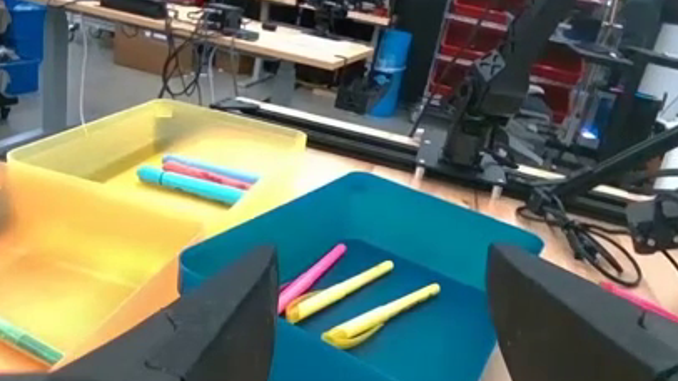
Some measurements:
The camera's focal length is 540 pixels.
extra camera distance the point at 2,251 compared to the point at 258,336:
0.32 m.
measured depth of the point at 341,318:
0.41 m.
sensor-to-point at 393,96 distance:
4.74 m.
